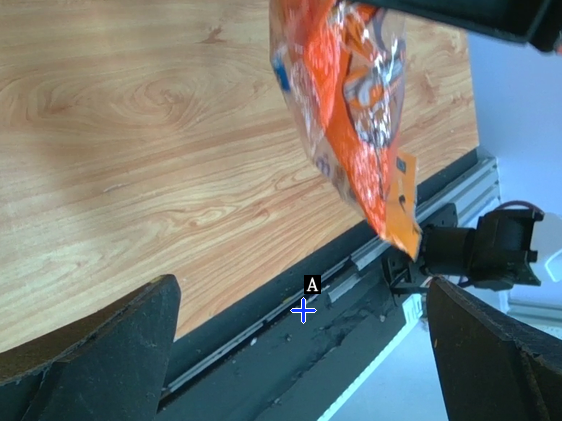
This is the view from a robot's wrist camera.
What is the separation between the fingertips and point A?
Approximately 300 mm.
